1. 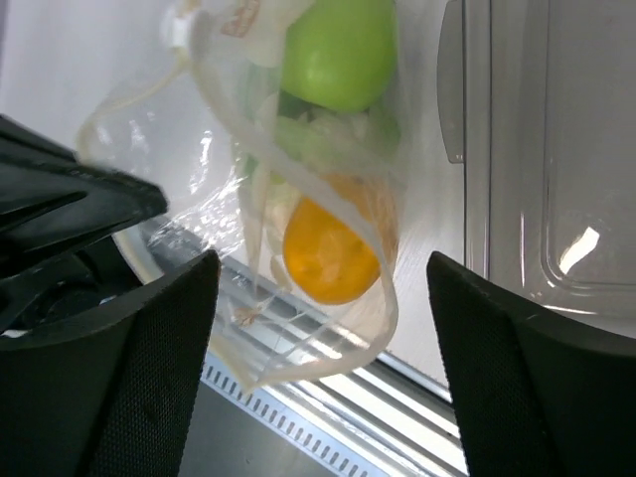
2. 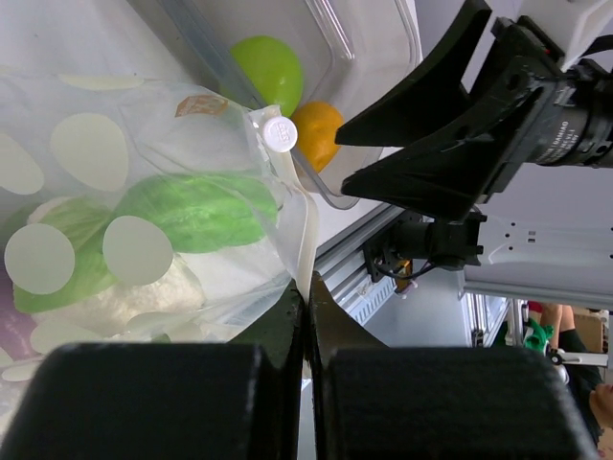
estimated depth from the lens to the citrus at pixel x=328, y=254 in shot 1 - 232 mm
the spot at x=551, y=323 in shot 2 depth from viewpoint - 1467 mm
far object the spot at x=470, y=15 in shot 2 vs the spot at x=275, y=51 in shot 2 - The spot at x=275, y=51 in shot 2
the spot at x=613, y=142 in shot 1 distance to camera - 284 mm
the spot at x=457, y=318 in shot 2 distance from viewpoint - 901 mm
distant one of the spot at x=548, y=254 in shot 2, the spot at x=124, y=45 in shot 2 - The spot at x=548, y=254 in shot 2
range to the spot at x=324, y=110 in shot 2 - 427 mm
